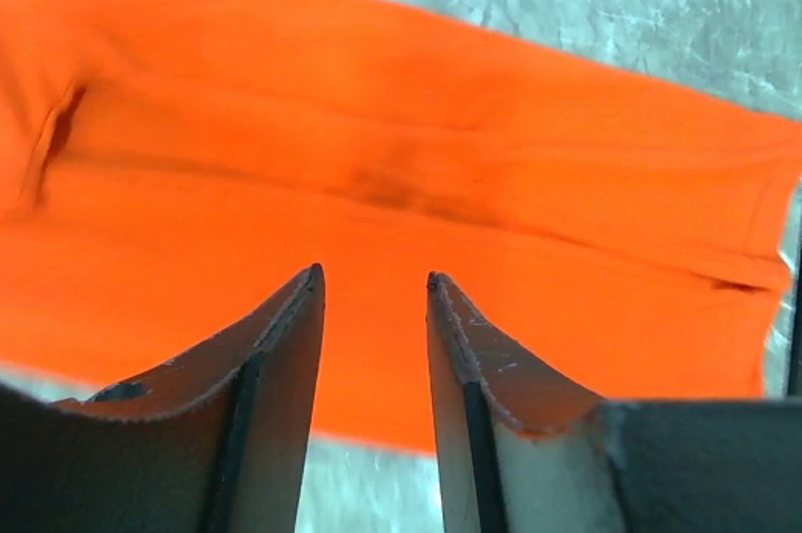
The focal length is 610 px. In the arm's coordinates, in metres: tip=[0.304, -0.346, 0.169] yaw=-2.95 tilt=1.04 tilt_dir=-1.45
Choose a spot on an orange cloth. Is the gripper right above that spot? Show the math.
Orange cloth: at (155, 125)
Spot straight below the gripper: (348, 297)
Offset right in the image ~ -0.096 m
Offset up in the image ~ 0.080 m
Image right, in the arm's axes = (cos(yaw), sin(yaw)) = (cos(-2.95), sin(-2.95)) = (-0.982, -0.190)
Image up, in the arm's axes = (-sin(yaw), cos(yaw)) = (0.190, -0.982)
Move = offset right * image right + offset up * image up = -0.096 * (-0.982, -0.190) + 0.080 * (0.190, -0.982) = (0.109, -0.060) m
New position = tip + move = (0.304, -0.346) + (0.109, -0.060) = (0.413, -0.406) m
Distance to move = sqrt(0.109**2 + (-0.060)**2) = 0.124 m
Lined up (within 0.02 m)? 0.124 >= 0.02, so no
